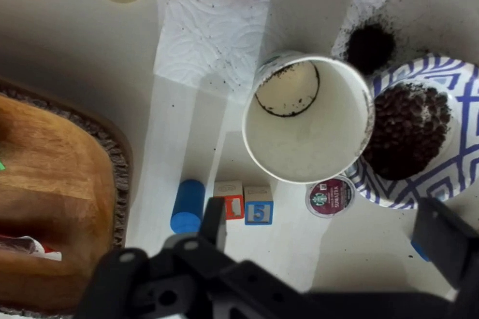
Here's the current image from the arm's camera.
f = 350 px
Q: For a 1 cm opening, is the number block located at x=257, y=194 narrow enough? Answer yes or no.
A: No
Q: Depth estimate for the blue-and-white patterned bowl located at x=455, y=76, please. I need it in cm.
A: 31.2 cm from the camera.
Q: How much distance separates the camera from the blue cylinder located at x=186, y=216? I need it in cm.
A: The blue cylinder located at x=186, y=216 sits about 33.1 cm away.
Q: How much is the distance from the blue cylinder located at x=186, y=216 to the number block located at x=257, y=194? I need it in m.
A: Just about 0.079 m.
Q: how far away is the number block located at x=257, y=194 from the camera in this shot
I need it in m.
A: About 0.369 m.
